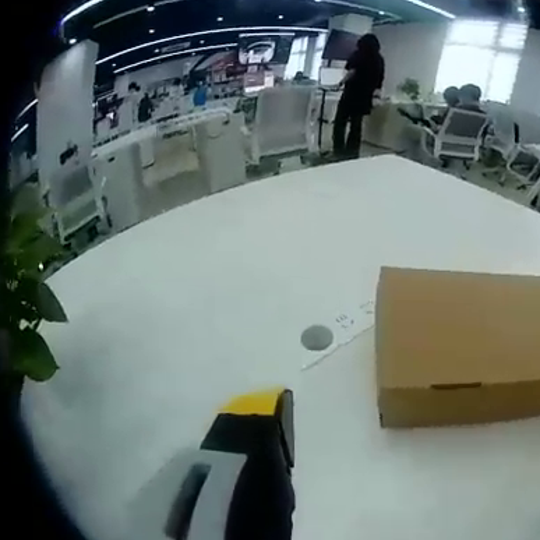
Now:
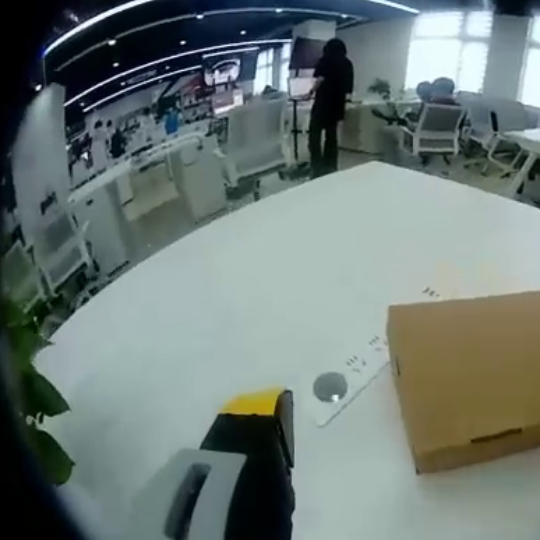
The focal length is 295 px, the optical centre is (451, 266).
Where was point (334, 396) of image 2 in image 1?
[318, 347]
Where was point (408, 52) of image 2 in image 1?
[440, 56]
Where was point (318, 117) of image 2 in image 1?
[345, 109]
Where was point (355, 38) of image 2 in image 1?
[389, 36]
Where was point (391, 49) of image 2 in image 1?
[424, 51]
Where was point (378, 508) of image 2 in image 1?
[340, 454]
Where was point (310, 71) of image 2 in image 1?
[342, 63]
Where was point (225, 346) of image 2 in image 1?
[228, 294]
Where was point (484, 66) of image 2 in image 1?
[514, 78]
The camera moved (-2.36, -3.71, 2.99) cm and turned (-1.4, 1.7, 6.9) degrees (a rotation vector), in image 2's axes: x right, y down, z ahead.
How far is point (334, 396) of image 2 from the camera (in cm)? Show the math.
Same point in image 1: (318, 347)
Lens distortion: too large to triangulate
Estimated depth ≈ 29.0 cm
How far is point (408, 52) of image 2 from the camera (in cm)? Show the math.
Same point in image 1: (440, 56)
Lens distortion: too large to triangulate
Estimated depth ≈ 439.7 cm
